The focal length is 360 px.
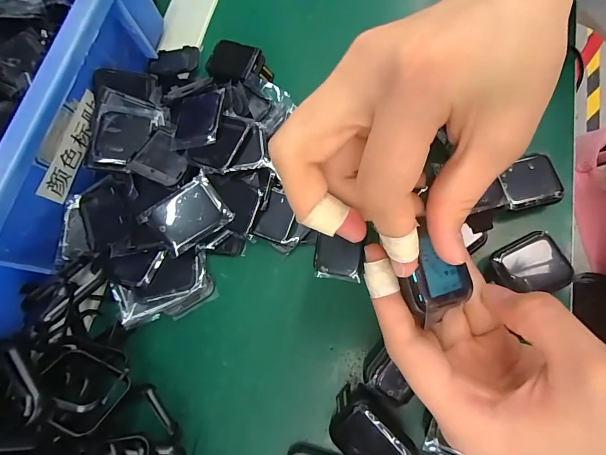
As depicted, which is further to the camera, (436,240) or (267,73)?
(267,73)

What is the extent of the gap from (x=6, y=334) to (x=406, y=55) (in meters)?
0.264

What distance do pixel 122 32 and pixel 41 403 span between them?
0.768 ft

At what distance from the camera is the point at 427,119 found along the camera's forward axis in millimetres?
103

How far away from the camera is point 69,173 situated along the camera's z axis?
0.247 metres

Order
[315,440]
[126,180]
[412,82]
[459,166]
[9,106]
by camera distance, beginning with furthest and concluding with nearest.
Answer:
[9,106] → [126,180] → [315,440] → [459,166] → [412,82]

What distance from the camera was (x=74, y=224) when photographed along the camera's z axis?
24.7cm

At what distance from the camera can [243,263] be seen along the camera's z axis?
0.820 ft

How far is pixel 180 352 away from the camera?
24.0cm

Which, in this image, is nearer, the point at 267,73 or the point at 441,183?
the point at 441,183

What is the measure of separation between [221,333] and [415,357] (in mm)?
139

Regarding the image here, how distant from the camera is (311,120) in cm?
12.0

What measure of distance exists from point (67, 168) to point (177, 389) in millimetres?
155

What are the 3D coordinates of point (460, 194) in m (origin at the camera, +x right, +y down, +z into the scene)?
(0.062, -0.013, 0.133)

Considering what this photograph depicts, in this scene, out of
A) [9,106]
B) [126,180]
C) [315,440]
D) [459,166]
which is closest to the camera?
[459,166]

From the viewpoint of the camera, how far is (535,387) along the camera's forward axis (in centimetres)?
12.7

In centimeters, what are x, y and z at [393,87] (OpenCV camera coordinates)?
(2.8, -4.2, 10.3)

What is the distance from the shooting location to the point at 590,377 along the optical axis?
114 mm

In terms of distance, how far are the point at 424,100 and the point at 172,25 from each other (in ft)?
0.962

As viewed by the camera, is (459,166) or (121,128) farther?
(121,128)

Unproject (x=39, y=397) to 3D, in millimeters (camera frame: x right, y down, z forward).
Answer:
(-123, 81, 190)

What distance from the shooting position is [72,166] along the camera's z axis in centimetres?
24.8

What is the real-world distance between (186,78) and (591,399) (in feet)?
1.021
